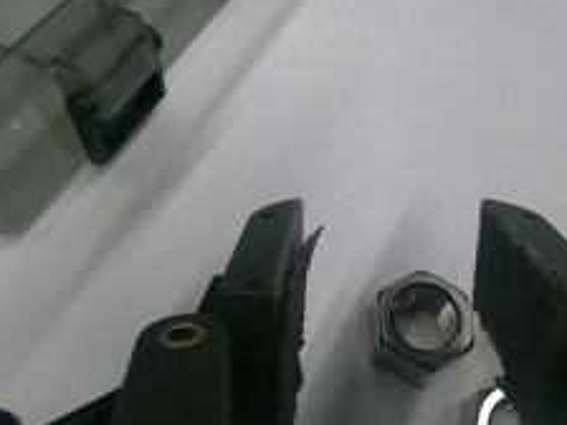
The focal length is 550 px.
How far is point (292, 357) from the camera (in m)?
0.082
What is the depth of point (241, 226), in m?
0.136
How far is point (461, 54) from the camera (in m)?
0.176
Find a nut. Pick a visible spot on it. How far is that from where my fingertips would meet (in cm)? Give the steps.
Where the fingertips would meet: at (391, 246), depth ≈ 11.4 cm
Nut: at (423, 314), depth ≈ 12.5 cm
Ahead = object depth - fingertip depth = 12.5 - 11.4 = 1.1 cm
Right of the fingertips ≈ 0.8 cm
Down from the fingertips ≈ 1.6 cm
Total distance = √(ahead² + right² + down²) = √(1.1² + 0.8² + 1.6²) = 2.1 cm
